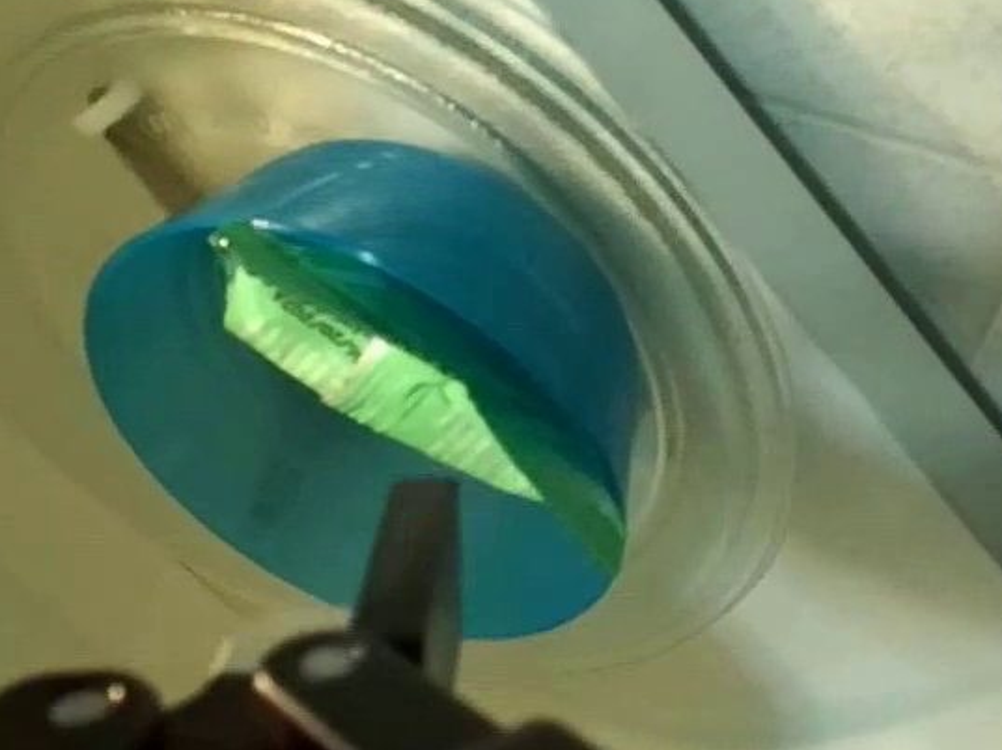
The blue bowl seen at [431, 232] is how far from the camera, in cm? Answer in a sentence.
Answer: Seen from the camera, the blue bowl seen at [431, 232] lies at a depth of 25.2 centimeters.
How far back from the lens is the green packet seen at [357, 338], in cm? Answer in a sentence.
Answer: From the lens, the green packet seen at [357, 338] is about 24.2 centimeters away.
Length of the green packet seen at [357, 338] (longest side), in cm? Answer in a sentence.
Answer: At full length, the green packet seen at [357, 338] measures close to 8.3 centimeters.
